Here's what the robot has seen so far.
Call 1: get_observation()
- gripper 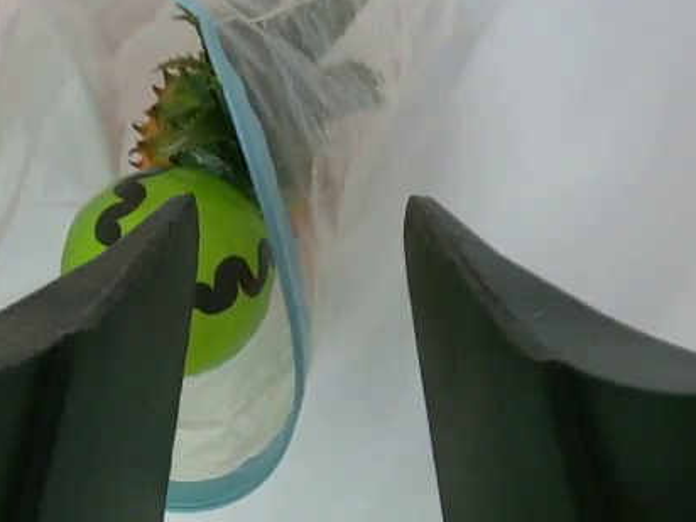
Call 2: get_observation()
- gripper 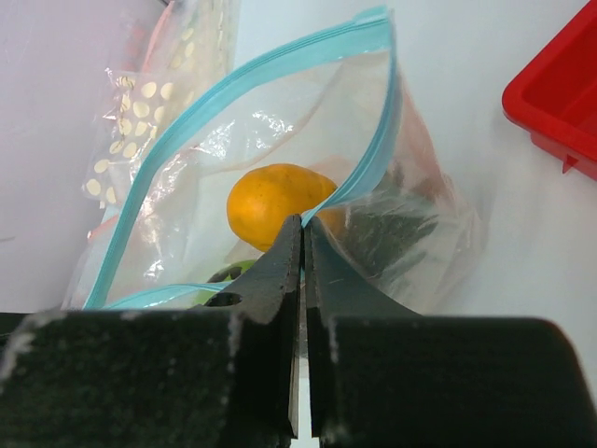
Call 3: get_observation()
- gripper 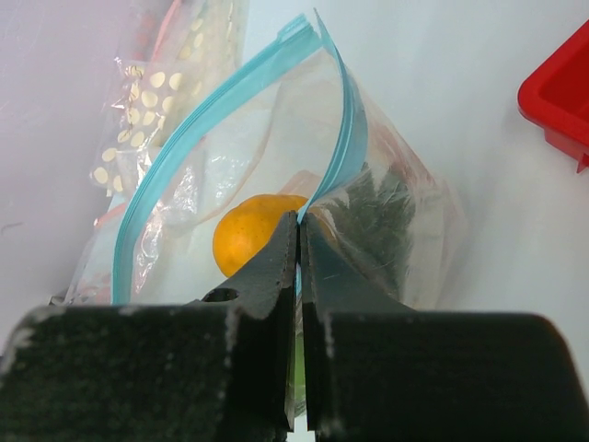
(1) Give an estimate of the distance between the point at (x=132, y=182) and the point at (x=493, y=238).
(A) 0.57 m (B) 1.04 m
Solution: A
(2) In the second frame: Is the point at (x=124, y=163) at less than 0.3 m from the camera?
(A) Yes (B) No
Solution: B
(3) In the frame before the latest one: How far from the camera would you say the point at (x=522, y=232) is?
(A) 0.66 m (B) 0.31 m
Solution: B
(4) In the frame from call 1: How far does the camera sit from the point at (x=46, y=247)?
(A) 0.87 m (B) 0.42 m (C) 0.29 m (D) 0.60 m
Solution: B
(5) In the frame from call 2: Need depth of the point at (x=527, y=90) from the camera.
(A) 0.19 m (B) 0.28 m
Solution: B
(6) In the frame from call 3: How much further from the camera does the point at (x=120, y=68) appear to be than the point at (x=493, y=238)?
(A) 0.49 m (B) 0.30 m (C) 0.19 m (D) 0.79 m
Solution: A
